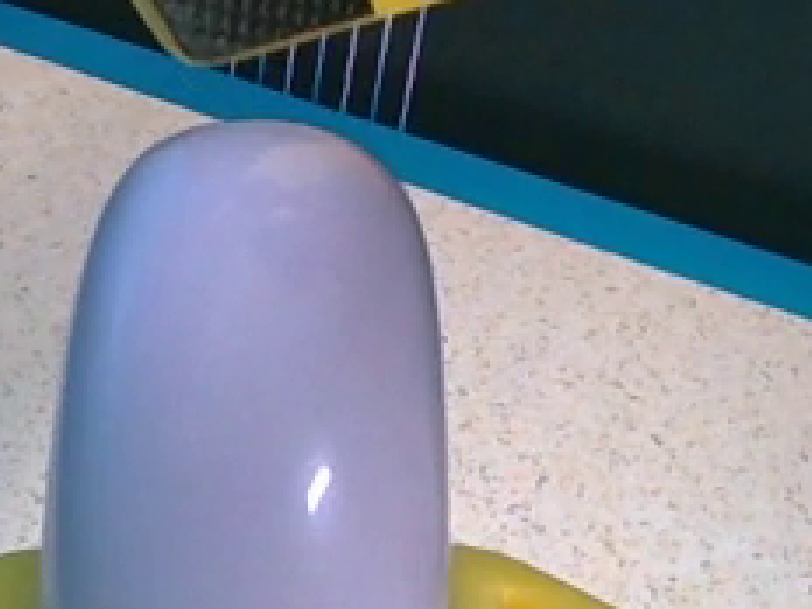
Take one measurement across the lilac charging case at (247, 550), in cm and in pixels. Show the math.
Real span ≈ 1.9 cm
Edges: (43, 545), (449, 556)
Span in pixels = √((449 − 43)² + (556 − 545)²) = 406 px
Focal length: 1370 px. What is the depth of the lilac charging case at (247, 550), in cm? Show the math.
Distance from the camera = focal length × real span / span in pixels = 1370 × 1.9 / 406 = 6.4 cm
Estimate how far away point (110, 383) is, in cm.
6.4
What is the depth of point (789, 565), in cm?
49.1
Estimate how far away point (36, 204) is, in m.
0.662
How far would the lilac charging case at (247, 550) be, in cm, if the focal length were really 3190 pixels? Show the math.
Distance from the camera = focal length × real span / span in pixels = 3190 × 1.9 / 406 = 14.9 cm
